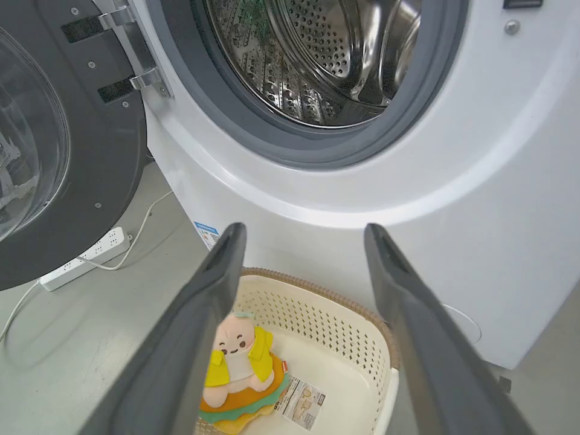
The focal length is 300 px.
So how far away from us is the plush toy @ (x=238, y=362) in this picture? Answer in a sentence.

I'd say 41.5 cm.

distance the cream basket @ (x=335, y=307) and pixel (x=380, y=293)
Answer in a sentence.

That's roughly 35.9 cm.

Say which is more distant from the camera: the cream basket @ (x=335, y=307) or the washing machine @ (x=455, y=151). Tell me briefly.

The cream basket, by depth.

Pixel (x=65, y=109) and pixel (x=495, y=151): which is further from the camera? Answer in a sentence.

Pixel (x=65, y=109) is more distant.

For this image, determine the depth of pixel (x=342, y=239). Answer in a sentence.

The camera is 40.2 cm from pixel (x=342, y=239).

